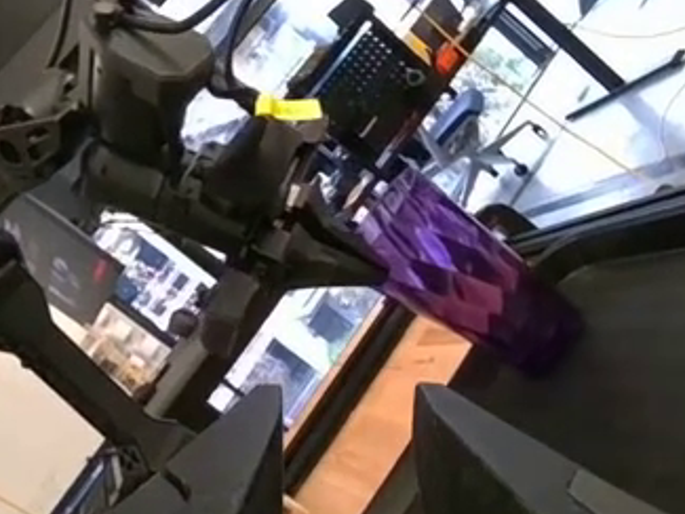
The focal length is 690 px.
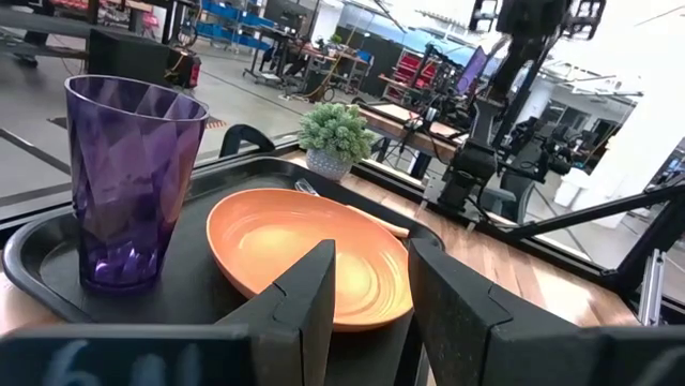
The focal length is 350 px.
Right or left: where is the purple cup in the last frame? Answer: Left
